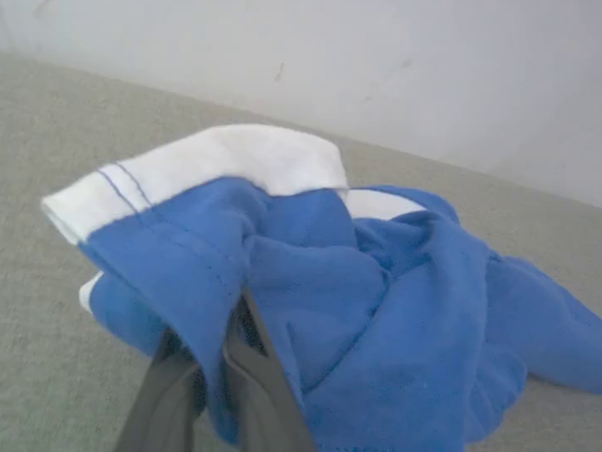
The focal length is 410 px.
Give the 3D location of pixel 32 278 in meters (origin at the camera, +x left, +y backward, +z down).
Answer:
(0.114, -0.157, 0.022)

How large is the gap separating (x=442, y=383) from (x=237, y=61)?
15.22 inches

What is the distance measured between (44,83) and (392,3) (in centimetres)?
31.8

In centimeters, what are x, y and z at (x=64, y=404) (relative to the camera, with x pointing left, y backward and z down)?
(8.5, -13.1, 6.4)

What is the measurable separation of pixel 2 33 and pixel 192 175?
386 millimetres

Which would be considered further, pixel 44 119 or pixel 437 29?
pixel 437 29

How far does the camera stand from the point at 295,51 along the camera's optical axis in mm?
432

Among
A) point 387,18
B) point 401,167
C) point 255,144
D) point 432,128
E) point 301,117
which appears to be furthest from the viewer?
point 432,128

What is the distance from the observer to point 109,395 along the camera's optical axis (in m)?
0.140

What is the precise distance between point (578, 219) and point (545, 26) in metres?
0.200

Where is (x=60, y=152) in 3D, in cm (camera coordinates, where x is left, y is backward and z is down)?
(13.5, -21.6, -4.2)

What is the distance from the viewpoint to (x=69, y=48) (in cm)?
37.9

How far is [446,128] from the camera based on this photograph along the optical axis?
541 mm

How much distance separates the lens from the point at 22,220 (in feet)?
0.569

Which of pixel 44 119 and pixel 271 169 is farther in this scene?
pixel 44 119

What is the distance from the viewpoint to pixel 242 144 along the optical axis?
13.2 cm

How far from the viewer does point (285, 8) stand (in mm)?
400

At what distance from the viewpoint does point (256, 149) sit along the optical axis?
0.136 metres

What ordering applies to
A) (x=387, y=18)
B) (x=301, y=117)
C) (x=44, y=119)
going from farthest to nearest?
(x=301, y=117) > (x=387, y=18) > (x=44, y=119)

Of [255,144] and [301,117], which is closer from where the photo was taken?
[255,144]

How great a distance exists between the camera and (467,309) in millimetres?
133

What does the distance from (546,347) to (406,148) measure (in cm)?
37.0

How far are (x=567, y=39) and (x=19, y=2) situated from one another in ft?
1.777
